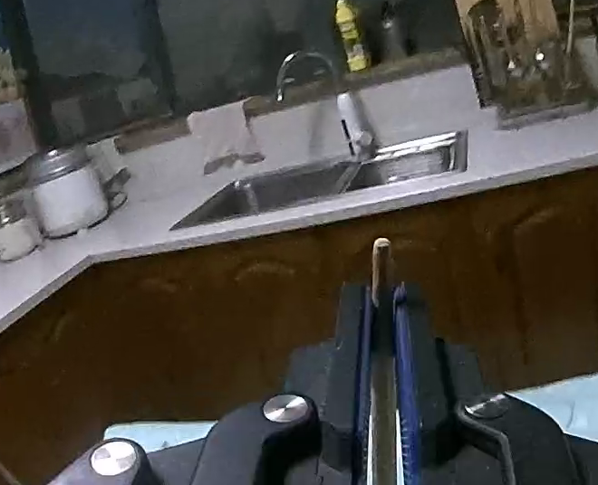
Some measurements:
<question>Measure the straight-line distance from the point at (188, 123) to the point at (208, 134). [feet] Digits only.</question>
<answer>0.3</answer>
<question>What's the range from the camera to the point at (208, 134), in feet? Digits only.</question>
<answer>6.2</answer>
<question>Pick the nearer of the point at (82, 436) and the point at (101, 61).</question>
<answer>point at (82, 436)</answer>
